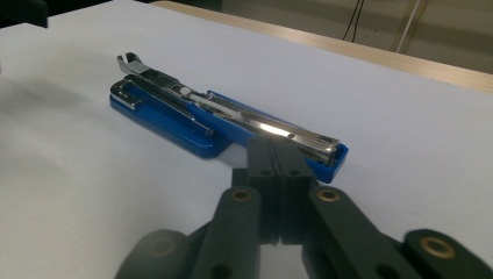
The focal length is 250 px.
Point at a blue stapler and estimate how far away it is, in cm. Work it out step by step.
Pixel: (202, 120)
Opposite edges: (210, 157), (234, 100)
Span in pixels = √((234 − 210)² + (157 − 100)²) = 62 px
True span ≈ 4.5 cm
Distance = focal length × true span ÷ span in pixels = 250 × 4.5 ÷ 62 = 18.1 cm
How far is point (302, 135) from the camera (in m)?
0.150
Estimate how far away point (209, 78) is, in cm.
27.6
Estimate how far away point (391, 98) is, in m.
0.244
